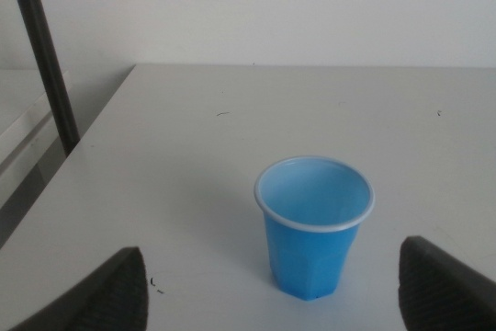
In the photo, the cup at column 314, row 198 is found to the right of the gripper.
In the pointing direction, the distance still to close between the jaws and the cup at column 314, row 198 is 17.6 cm.
